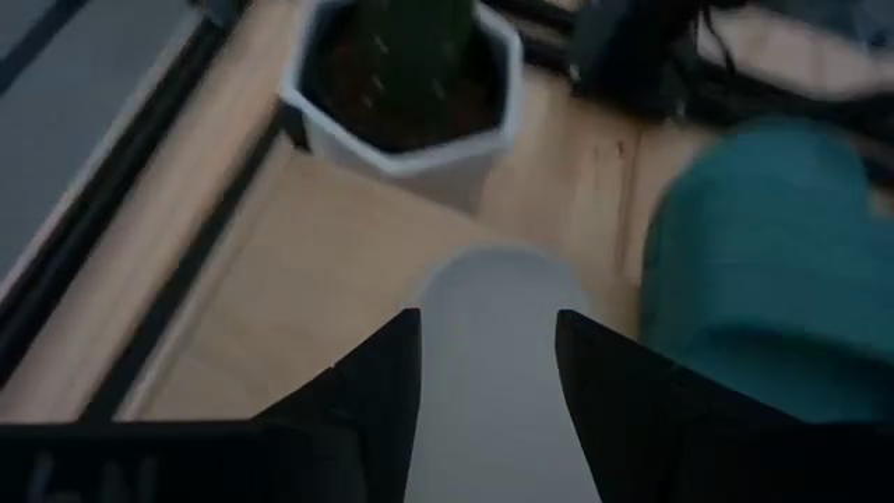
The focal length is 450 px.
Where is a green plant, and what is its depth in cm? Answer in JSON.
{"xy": [414, 30], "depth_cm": 20.4}
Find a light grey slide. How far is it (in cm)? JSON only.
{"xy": [497, 453], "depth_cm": 11.7}
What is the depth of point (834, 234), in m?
0.178
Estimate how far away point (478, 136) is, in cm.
24.9
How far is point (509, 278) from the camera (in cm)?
14.0
